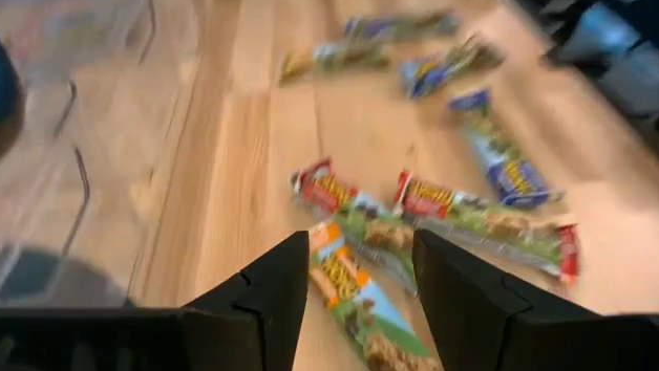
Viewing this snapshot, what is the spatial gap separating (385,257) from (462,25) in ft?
1.15

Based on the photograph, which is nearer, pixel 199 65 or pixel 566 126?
pixel 566 126

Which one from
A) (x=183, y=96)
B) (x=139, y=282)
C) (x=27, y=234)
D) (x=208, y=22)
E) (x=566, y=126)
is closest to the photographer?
(x=139, y=282)

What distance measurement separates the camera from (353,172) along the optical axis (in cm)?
27.4

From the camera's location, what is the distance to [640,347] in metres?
0.04

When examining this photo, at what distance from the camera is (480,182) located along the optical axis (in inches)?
10.44

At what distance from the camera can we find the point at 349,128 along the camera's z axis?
306mm

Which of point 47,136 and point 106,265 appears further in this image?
point 47,136

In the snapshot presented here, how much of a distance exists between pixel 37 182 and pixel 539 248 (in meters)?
0.38

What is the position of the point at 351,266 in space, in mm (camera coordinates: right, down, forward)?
(13, 50, 207)

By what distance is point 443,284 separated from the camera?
0.269 feet

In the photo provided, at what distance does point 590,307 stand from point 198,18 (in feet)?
1.64

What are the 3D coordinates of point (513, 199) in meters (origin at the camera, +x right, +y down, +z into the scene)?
(0.131, 0.010, 0.239)

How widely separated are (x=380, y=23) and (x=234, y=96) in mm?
202

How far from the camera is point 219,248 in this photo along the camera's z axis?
23.4cm

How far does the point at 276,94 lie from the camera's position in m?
0.34

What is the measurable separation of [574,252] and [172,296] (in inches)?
10.23

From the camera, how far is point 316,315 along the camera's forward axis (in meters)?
0.20

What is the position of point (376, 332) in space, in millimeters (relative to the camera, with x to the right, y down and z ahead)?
(25, 80, 184)

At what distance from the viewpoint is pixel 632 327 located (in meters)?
0.04

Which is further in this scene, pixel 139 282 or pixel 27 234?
pixel 27 234

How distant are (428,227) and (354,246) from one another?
5.4cm

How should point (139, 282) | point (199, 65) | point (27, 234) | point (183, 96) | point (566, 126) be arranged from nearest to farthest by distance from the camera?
point (139, 282) < point (27, 234) < point (566, 126) < point (183, 96) < point (199, 65)
